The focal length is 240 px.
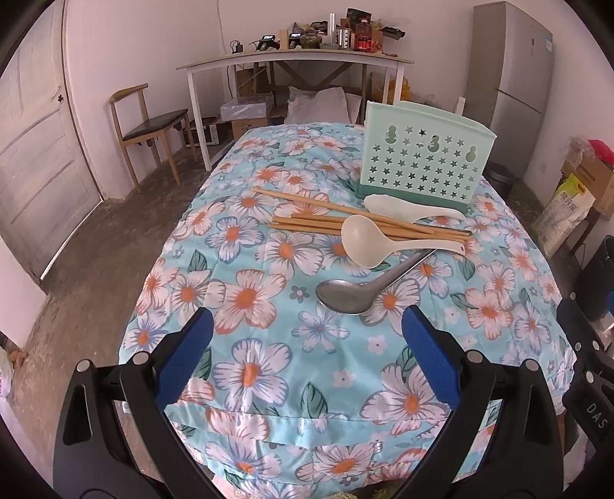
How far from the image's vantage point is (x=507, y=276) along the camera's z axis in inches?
8.72

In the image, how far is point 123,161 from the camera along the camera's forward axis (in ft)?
3.698

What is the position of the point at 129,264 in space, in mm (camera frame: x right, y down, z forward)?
(-808, 92, 838)

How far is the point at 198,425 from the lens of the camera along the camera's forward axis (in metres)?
0.135

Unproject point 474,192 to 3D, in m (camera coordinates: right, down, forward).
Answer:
(0.299, -0.092, 0.340)

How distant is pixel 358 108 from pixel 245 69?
3.219 feet

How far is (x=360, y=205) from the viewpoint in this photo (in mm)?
312

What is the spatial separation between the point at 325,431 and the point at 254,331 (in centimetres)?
10.2

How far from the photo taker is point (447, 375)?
6.2 cm

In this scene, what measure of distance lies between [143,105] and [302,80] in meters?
1.289

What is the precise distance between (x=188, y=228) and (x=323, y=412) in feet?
0.830

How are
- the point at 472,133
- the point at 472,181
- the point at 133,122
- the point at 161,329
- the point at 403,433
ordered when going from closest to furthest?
the point at 403,433
the point at 161,329
the point at 472,133
the point at 472,181
the point at 133,122

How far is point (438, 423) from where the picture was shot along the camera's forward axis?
12.4cm

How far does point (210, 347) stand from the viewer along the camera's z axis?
175mm

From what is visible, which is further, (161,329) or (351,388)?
(161,329)

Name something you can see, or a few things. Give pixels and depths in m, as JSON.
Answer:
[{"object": "floral tablecloth", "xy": [268, 364], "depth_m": 0.168}, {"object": "upright mint-green utensil holder", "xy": [422, 161], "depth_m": 0.274}]

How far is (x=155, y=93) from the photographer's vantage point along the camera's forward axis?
120.4 centimetres

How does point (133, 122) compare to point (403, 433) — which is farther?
point (133, 122)
